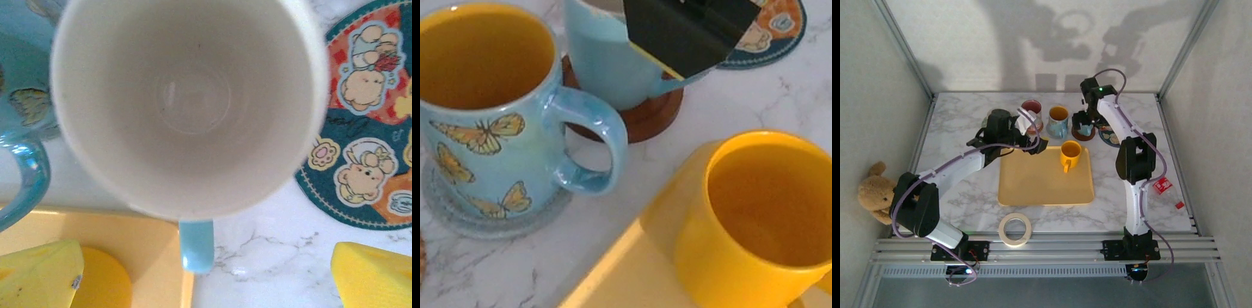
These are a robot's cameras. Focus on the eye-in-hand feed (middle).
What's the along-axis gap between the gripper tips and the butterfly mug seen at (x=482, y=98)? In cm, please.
21.9 cm

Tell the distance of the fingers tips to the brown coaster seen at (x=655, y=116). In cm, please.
28.7 cm

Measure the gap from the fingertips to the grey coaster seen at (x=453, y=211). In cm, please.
25.2 cm

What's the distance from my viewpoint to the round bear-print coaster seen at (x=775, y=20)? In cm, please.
46.6 cm

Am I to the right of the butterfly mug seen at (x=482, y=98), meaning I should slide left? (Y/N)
Y

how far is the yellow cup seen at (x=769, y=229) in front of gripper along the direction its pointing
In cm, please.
18.2 cm

